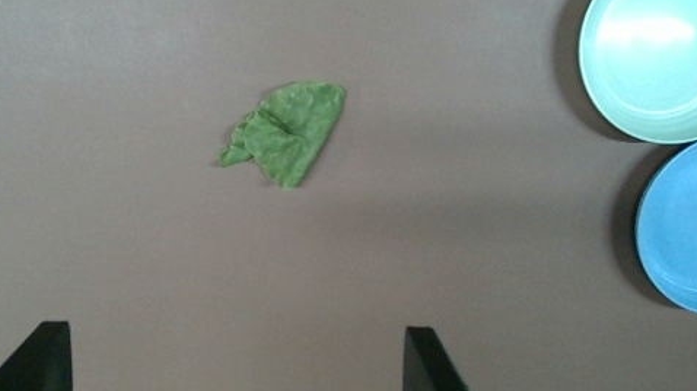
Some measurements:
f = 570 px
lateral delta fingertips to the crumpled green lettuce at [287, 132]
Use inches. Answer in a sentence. The off-center distance of the crumpled green lettuce at [287, 132] from the gripper centerline is 0.9 inches to the right.
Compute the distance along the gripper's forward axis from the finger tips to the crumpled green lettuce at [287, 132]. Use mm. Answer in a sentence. Only counting the approach direction, the crumpled green lettuce at [287, 132] is forward of the fingertip plane by 414 millimeters.
